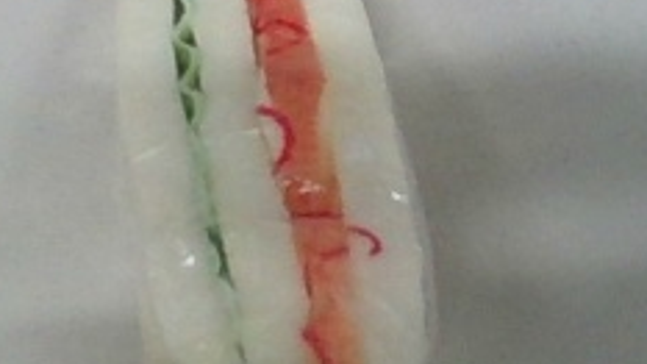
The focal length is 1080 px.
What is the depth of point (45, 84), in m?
0.244
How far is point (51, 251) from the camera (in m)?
0.249
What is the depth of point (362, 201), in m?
0.186
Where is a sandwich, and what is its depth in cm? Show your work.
Location: (270, 298)
Opposite edges: (139, 323), (429, 291)
Span in pixels = √((429 − 139)² + (323 − 291)²) = 292 px
True span ≈ 5.1 cm
Distance = focal length × true span / span in pixels = 1080 × 5.1 / 292 = 18.9 cm
